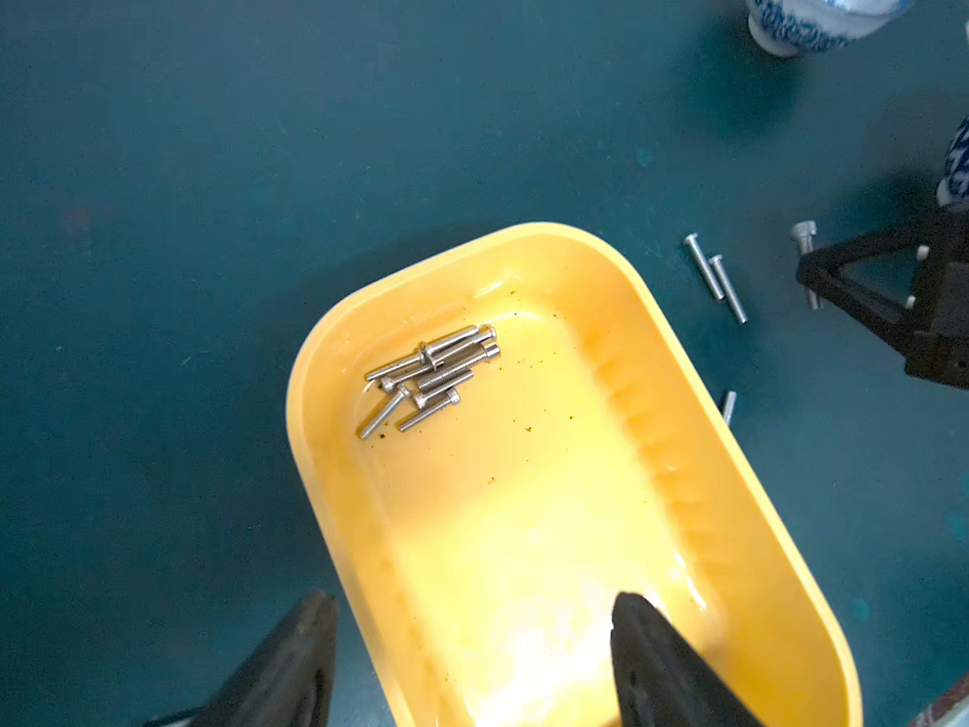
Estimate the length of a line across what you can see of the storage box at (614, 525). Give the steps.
Physical size ≈ 16.2 cm
Edge pixels: (359, 625), (753, 471)
Size in the image = √((753 − 359)² + (625 − 471)²) = 423 px
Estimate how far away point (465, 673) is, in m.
0.204
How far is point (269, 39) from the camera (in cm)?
27.4
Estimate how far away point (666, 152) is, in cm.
28.7
